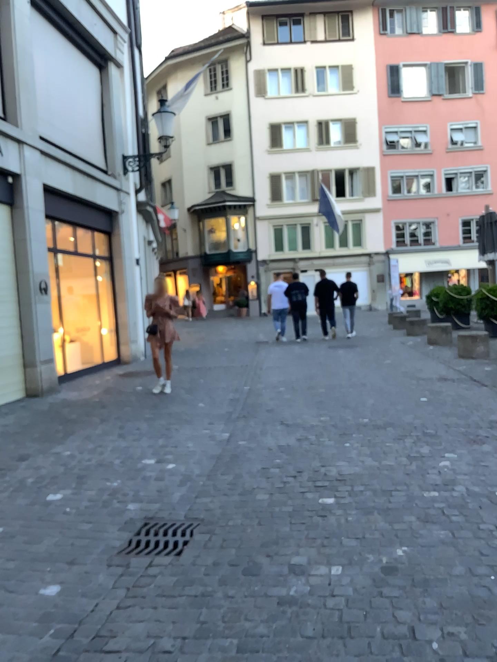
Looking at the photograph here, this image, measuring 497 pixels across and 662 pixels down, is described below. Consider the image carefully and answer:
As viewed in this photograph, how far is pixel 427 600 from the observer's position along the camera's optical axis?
90.4 inches

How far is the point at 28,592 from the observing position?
2611 millimetres

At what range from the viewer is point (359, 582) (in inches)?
97.4

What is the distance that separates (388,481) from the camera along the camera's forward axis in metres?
3.73

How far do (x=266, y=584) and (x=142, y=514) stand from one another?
48.2 inches

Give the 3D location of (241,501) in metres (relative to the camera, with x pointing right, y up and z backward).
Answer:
(-0.04, -1.15, -3.58)

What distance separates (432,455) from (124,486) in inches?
90.7

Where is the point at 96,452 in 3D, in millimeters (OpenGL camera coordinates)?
(-1319, -1122, -4836)

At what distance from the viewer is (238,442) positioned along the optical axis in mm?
4922

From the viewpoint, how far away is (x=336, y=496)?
11.6 ft

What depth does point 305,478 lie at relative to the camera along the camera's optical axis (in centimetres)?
391

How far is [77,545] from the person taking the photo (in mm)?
3088

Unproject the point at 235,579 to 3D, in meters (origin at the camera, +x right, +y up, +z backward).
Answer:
(-0.06, -1.19, -2.59)

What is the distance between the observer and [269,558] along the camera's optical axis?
276 centimetres

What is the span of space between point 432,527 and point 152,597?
151 centimetres
